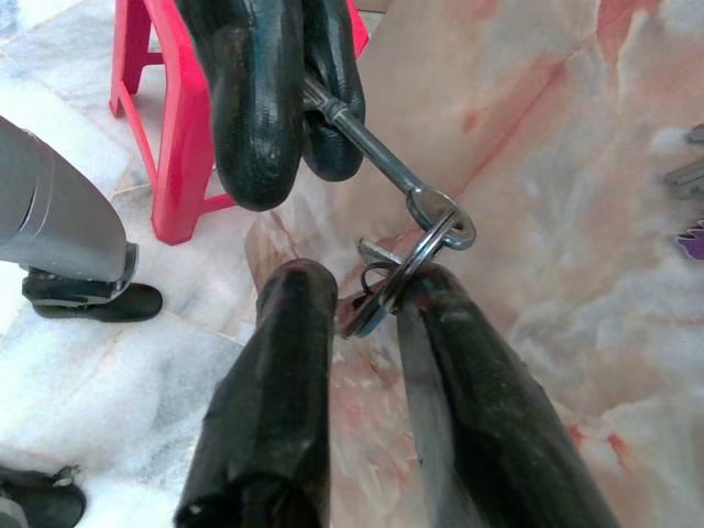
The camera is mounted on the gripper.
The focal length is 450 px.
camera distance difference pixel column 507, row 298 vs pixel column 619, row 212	6.4 cm.
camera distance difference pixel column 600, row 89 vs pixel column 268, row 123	9.9 cm.
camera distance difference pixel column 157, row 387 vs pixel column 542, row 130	54.9 cm.
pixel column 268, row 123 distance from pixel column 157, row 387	78.8 cm.
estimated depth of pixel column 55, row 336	74.1 cm.
